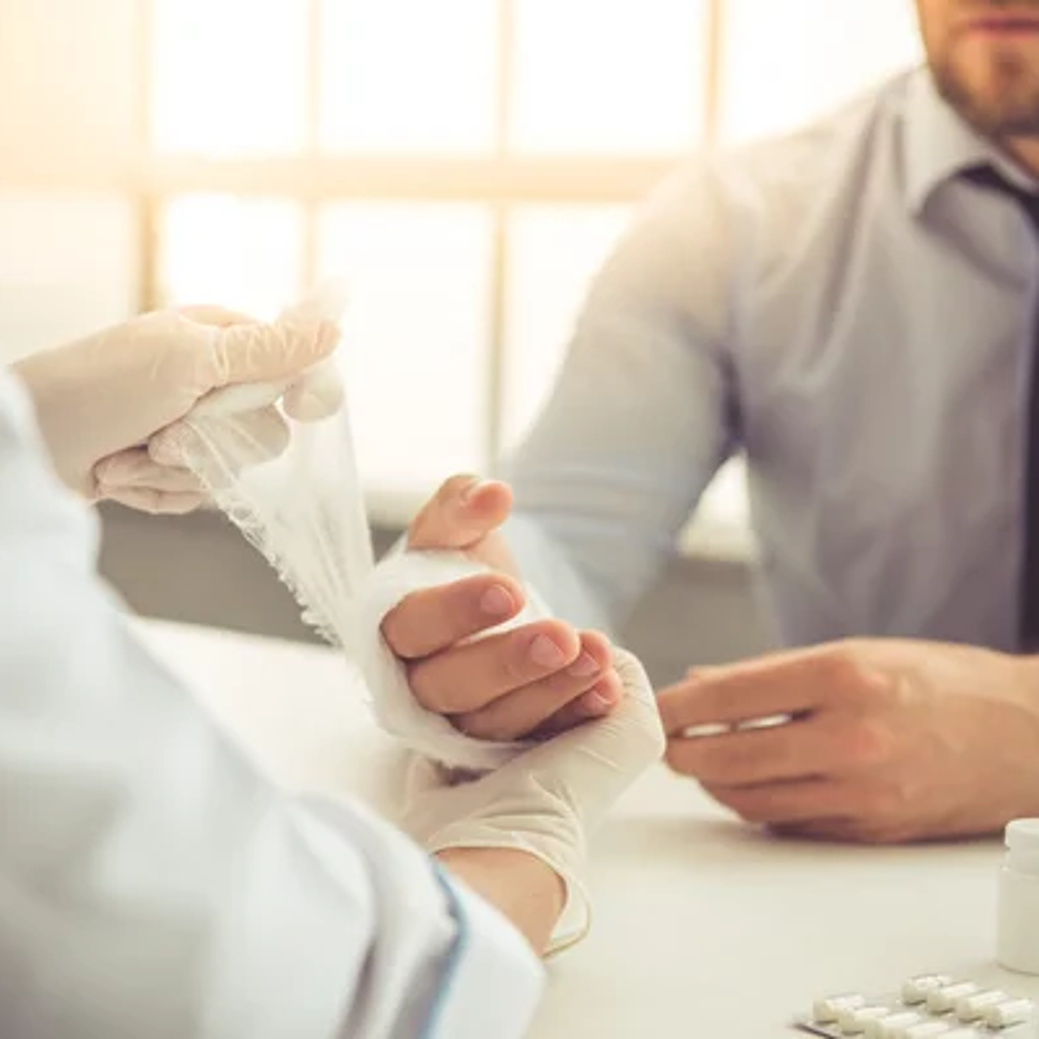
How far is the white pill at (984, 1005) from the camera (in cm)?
73.6
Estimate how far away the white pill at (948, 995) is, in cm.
74.6
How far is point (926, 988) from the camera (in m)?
0.76
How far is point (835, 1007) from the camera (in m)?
0.73
